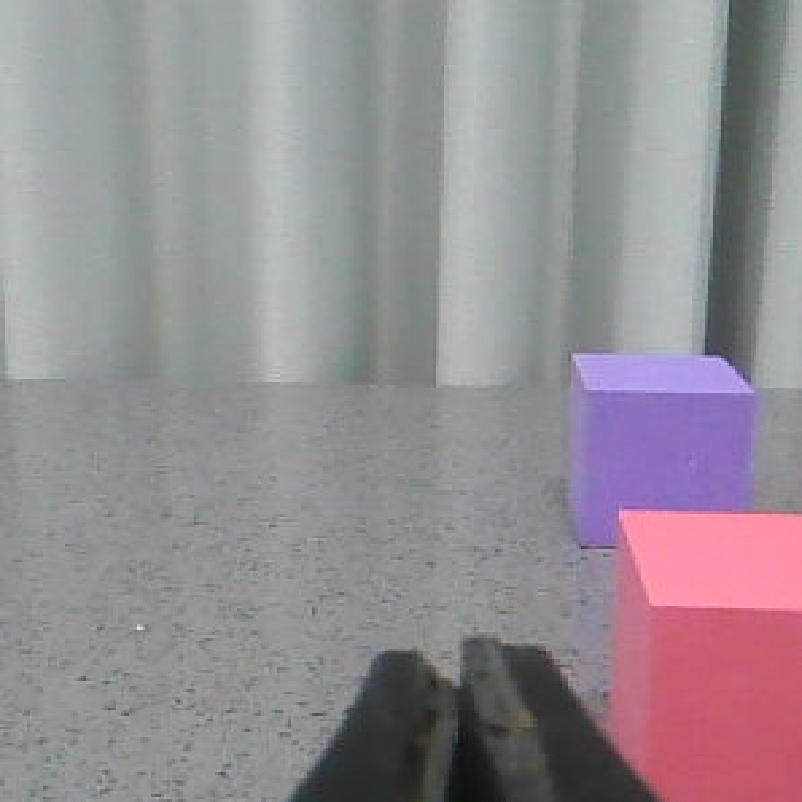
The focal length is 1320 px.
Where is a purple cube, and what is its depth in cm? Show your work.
Position in the image: (663, 426)
Edges: (571, 449), (752, 449)
Size in the image = 752 − 571 = 181 px
Real size ≈ 6.4 cm
Depth = focal length × real size ÷ size in the image = 1320 × 6.4 ÷ 181 = 46.7 cm
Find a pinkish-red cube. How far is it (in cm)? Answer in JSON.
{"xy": [765, 628], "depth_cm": 29.0}
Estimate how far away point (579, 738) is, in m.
0.093
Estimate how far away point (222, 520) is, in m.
0.503
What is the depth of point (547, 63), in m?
0.672
